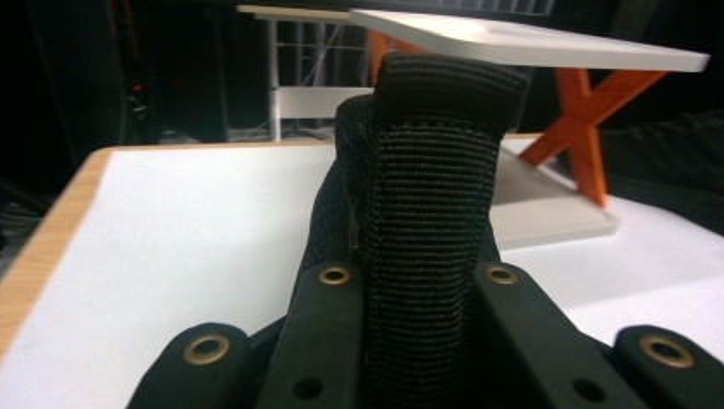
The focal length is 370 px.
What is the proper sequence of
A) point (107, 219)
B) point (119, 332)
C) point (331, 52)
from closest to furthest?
1. point (119, 332)
2. point (107, 219)
3. point (331, 52)

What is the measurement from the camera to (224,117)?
165.1 centimetres

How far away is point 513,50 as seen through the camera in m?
0.244

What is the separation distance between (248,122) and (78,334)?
5.562 ft

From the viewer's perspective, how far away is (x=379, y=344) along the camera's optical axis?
73 millimetres

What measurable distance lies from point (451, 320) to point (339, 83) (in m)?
2.223

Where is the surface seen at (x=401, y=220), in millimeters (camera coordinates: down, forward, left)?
(3, 71, -8)

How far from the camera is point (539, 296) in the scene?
0.234ft

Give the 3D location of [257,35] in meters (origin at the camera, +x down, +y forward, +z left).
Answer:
(-0.757, 1.659, 0.468)

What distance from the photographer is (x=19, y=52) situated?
111.6 cm

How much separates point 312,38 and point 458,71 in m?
2.170

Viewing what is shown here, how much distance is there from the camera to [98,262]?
0.279 meters

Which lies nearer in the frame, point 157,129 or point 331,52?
point 157,129

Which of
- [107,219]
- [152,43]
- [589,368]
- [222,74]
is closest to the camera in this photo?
[589,368]

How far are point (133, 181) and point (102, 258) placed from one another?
0.440 feet

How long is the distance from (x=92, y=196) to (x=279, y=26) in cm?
184.9

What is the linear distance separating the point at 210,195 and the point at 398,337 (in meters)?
0.349

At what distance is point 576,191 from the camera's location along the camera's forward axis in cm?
43.6

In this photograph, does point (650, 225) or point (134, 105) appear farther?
point (134, 105)

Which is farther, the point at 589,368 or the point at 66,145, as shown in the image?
the point at 66,145

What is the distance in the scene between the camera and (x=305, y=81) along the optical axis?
6.930 feet

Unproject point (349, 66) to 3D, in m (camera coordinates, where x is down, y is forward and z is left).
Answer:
(-0.796, 2.142, 0.069)

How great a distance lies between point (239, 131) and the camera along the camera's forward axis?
1.776 meters
